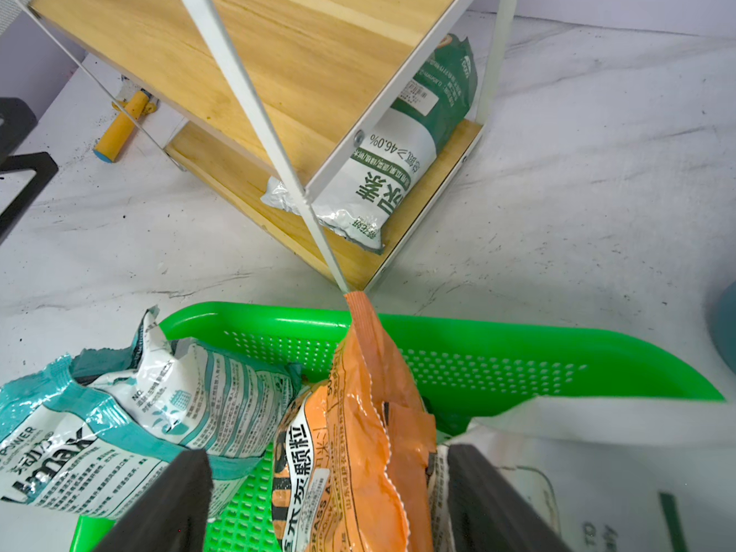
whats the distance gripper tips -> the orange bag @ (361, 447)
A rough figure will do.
8 cm

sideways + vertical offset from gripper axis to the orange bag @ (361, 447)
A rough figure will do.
right: 2 cm / down: 6 cm

